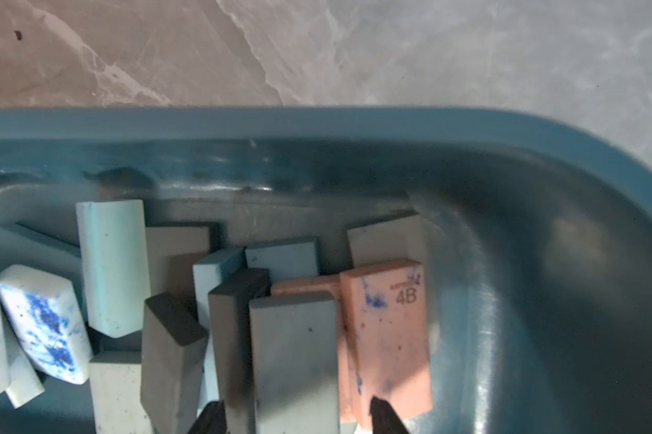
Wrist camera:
Operator: does the pink eraser located at [380, 288] fall within 2 cm of gripper tips
Write 1 for yes and 0 for no.
Robot: 0
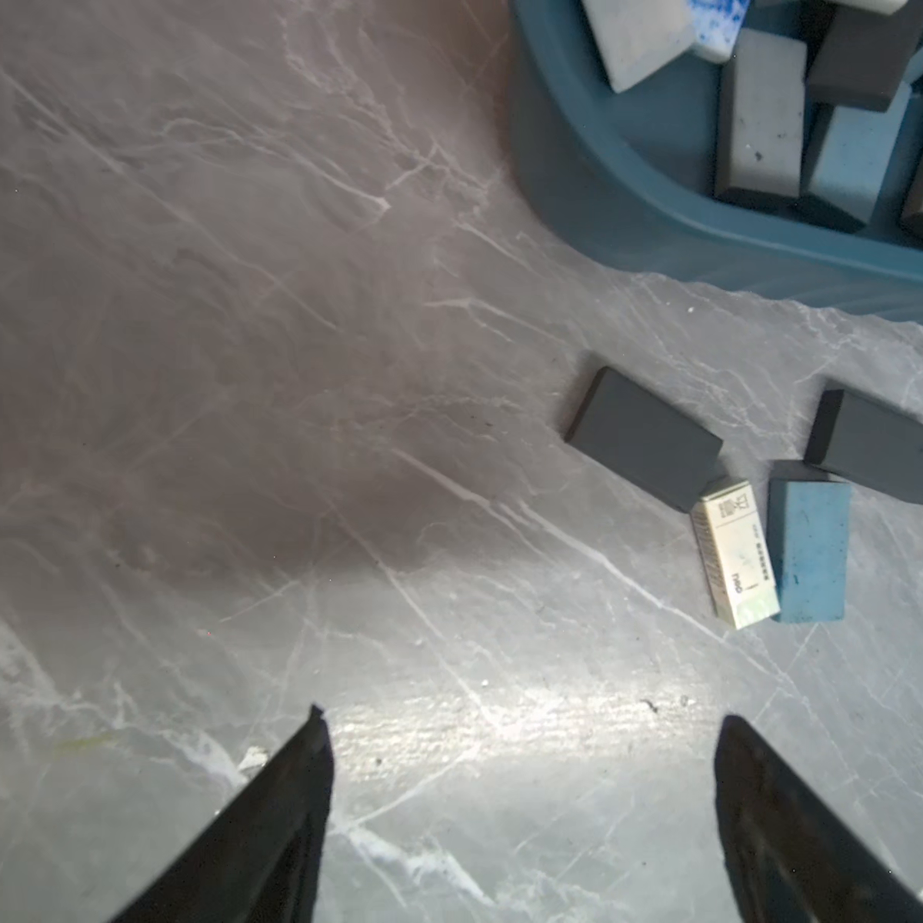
Operator: does the dark teal storage box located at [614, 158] fall within 6.5 cm of gripper tips
Write 1 for yes and 0 for no.
Robot: 0
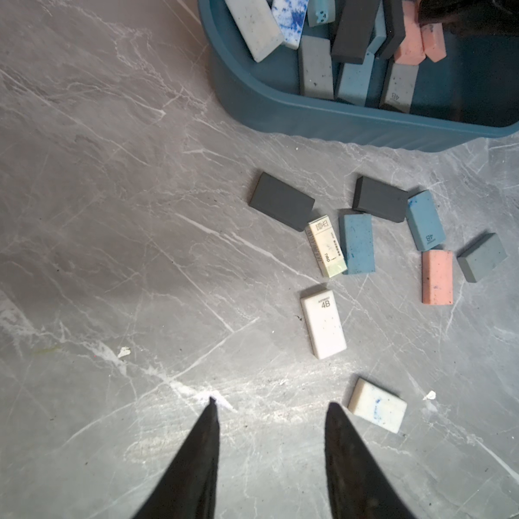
Operator: does the small white eraser located at [374, 404] fall within 30 cm of gripper tips
Write 1 for yes and 0 for no.
Robot: 1
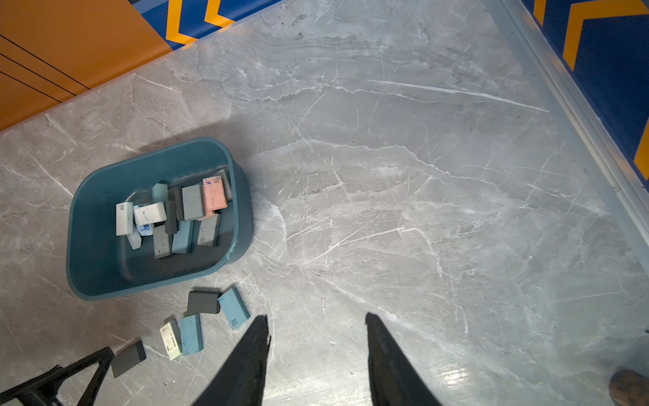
Operator: does the black eraser located at [201, 300] fall within 60 cm of gripper tips
Write 1 for yes and 0 for no.
Robot: 1
